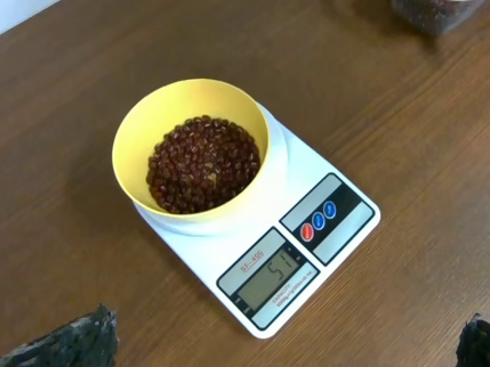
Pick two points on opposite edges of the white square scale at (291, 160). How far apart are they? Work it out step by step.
Actual size: about 15.1 cm
Edge pixels: (199, 276), (320, 155)
Apparent size = sqrt((320 - 199)^2 + (276 - 155)^2) = 171 px
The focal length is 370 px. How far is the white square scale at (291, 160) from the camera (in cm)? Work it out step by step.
Depth = focal length * actual size / apparent size = 370 * 15.1 / 171 = 32.7 cm
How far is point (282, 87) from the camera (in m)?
0.405
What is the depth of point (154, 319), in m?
0.311
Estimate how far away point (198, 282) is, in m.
0.323
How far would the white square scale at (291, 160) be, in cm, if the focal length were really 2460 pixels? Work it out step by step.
Depth = focal length * actual size / apparent size = 2460 * 15.1 / 171 = 217.2 cm
